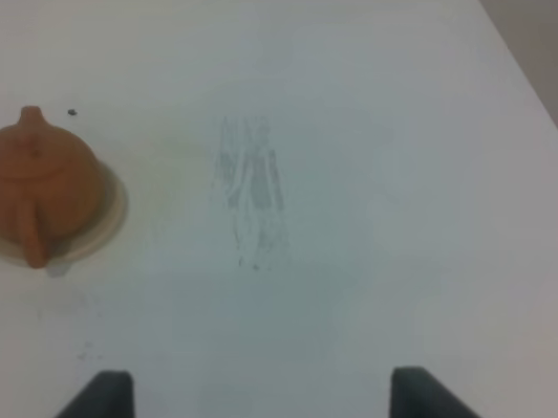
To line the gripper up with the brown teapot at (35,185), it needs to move 126 mm to the left.
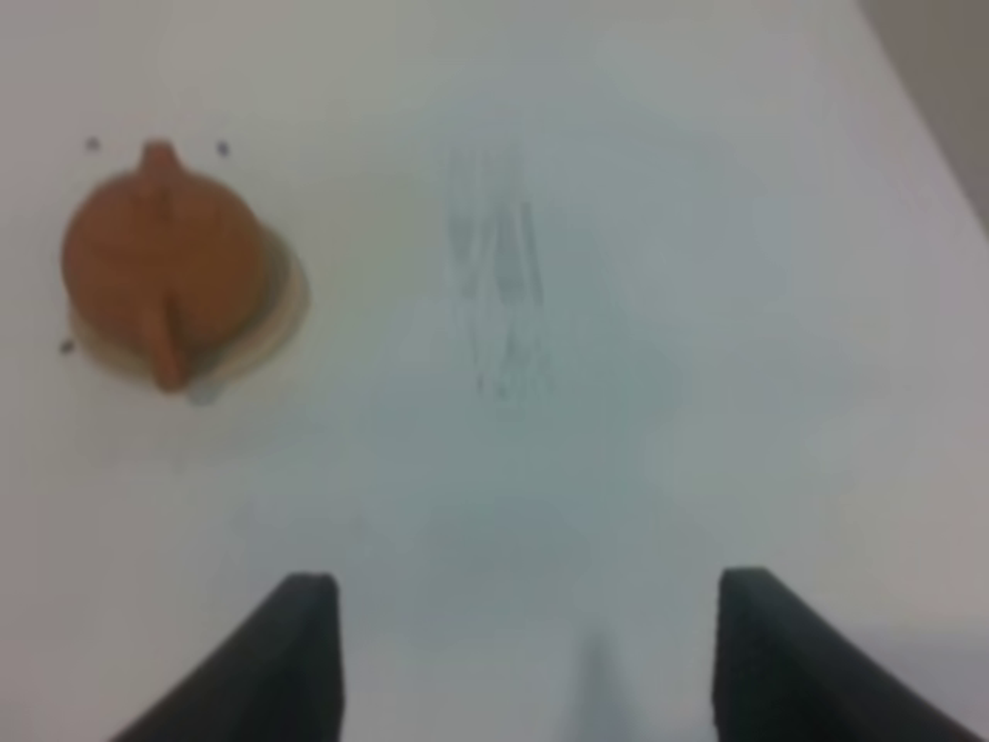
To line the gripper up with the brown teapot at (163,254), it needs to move 135 mm to the left.
